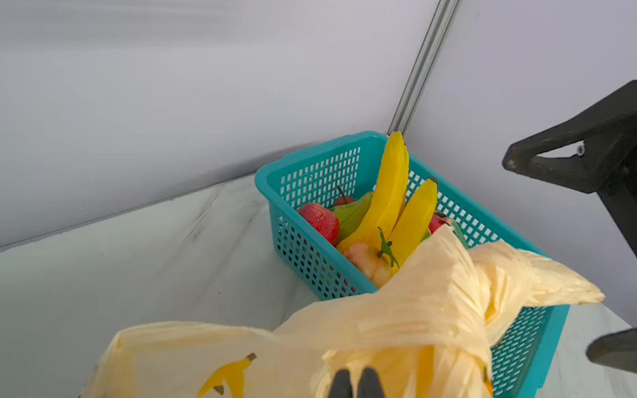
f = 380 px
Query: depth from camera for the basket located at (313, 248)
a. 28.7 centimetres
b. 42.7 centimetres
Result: b
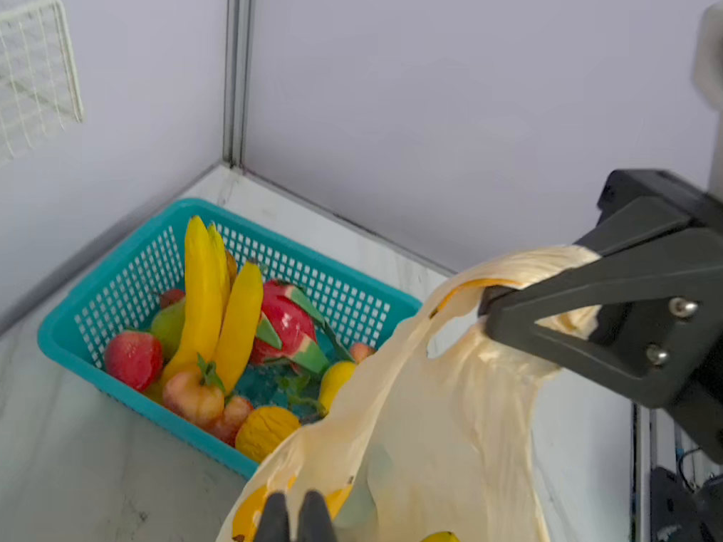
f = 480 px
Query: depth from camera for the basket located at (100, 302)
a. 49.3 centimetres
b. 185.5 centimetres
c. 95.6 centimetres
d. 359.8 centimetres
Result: a
